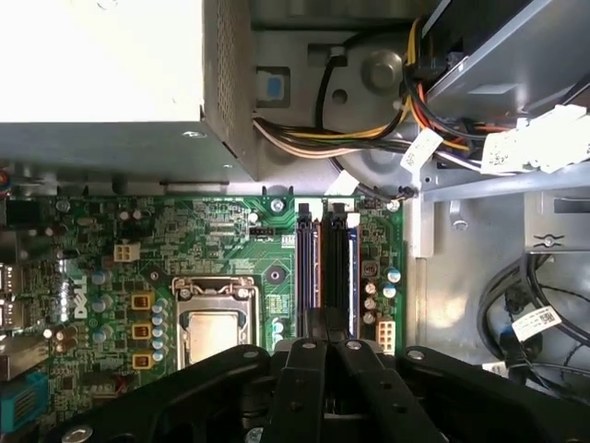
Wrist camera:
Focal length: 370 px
Is point (206, 258) less than 50 cm away from where the picture was taken? yes
How far is the metal power supply box seen at (101, 65) from where the picture was taken in centimetres? Number only. 8.3
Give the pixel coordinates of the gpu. can't see any gpu
At which pixel can you see a small white connector, and how far away, in centimetres? (386, 335), 22.0 cm
Where in the image can you see the green motherboard? (212, 232)
Calculate the distance from point (44, 213) to the square processor socket seen at (215, 317). In centimetres, please. Number only. 12.3
Estimate the real-world distance between point (35, 89) and point (262, 168). In centimetres, please. Number only. 15.7
